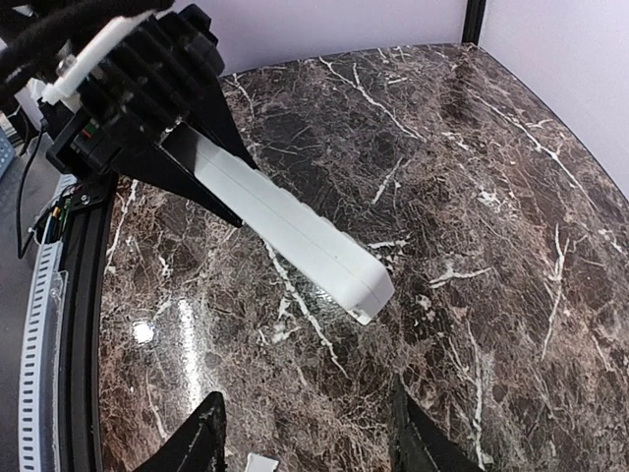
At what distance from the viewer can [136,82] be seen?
0.388 feet

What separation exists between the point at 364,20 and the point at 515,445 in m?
0.709

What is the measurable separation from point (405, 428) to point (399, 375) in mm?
208

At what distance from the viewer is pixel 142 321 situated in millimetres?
308

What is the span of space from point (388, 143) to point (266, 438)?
362 millimetres

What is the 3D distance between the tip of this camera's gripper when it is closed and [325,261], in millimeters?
48

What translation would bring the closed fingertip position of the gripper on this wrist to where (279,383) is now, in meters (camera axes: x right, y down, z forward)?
(-0.022, 0.073, 0.173)

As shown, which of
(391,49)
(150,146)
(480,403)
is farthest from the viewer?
(391,49)

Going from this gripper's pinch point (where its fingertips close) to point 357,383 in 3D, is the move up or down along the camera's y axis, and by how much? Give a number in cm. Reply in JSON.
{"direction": "down", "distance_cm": 7.0}

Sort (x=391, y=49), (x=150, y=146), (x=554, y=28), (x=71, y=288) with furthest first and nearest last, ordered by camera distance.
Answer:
(x=391, y=49) → (x=554, y=28) → (x=71, y=288) → (x=150, y=146)

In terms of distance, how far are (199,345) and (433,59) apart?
60.4 centimetres

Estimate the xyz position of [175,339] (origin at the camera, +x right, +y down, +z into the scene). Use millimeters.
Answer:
(-124, 98, 295)

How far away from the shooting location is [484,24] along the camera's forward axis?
1.863 ft

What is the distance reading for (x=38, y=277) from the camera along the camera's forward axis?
34.5 centimetres

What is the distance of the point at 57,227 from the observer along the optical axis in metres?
0.393

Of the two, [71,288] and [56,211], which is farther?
[56,211]

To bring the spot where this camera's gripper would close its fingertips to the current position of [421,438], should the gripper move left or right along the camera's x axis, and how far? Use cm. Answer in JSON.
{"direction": "right", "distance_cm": 2.6}

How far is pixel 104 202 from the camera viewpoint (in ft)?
1.323

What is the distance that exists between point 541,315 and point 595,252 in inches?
5.08

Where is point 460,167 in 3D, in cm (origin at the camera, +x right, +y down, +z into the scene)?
(19.2, -8.6, 38.2)

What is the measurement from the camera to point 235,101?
503 mm

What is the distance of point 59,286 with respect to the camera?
0.333 metres

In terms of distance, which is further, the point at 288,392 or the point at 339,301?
the point at 288,392

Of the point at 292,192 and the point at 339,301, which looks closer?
the point at 339,301

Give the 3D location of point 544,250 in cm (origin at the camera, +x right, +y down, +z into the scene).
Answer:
(26.5, 1.5, 30.7)

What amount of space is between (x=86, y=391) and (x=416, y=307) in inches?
13.28

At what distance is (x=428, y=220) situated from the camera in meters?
0.343
